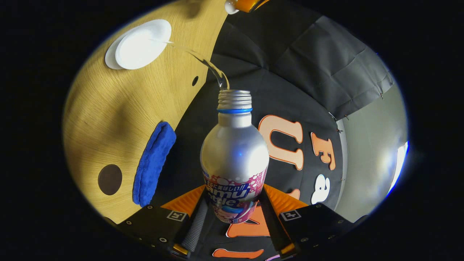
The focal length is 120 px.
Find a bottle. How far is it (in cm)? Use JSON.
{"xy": [234, 153], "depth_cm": 8.3}
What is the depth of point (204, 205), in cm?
10.5
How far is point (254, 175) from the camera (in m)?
0.088
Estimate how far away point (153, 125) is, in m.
0.320
